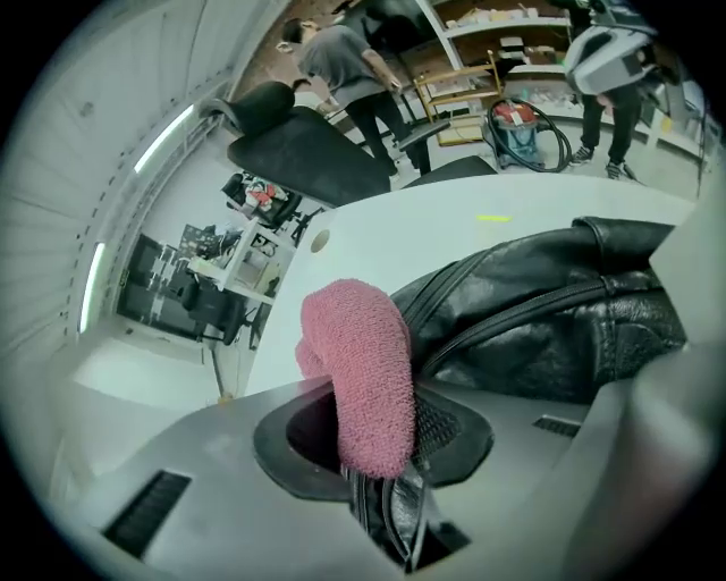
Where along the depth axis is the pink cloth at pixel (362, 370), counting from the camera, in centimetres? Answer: 6.9
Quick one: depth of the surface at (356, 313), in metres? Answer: 0.088
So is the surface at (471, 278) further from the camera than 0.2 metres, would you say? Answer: No.
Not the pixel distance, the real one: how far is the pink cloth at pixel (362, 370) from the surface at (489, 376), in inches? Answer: 3.2
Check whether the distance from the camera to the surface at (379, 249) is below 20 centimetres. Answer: No.
